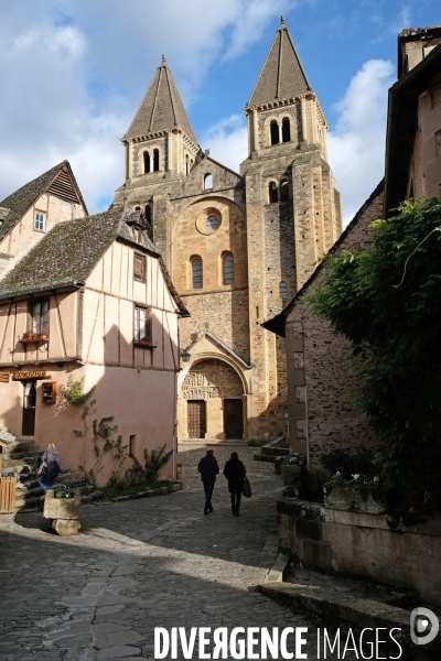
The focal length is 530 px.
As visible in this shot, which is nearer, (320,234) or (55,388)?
(55,388)

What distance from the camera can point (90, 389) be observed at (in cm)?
1403

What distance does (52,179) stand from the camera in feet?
59.6

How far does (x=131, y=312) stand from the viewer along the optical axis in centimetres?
1625

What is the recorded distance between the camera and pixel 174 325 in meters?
18.5

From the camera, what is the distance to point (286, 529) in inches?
304

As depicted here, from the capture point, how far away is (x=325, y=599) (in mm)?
4926

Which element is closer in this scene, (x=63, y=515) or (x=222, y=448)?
(x=63, y=515)

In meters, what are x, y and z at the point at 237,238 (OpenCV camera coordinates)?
(1.01, -5.44, 31.39)

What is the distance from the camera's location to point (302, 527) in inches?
288

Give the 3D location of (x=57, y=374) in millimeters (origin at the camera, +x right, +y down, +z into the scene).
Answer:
(-4405, 1180, 14391)

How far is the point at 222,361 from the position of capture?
2992cm

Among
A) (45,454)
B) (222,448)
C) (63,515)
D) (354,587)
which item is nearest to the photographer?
(354,587)

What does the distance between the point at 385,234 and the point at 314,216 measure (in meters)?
23.8

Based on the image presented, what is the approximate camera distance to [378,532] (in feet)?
21.3

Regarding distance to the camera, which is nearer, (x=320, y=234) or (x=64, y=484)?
(x=64, y=484)

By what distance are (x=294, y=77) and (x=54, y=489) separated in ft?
104

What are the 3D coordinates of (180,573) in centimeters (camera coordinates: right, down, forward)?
(-53, 318, 694)

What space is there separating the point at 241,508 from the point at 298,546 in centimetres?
503

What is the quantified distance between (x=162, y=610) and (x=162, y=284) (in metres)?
13.5

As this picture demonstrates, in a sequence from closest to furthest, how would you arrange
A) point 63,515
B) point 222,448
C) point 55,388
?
point 63,515, point 55,388, point 222,448

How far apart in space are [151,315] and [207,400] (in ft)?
45.3

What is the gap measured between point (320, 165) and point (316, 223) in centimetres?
356
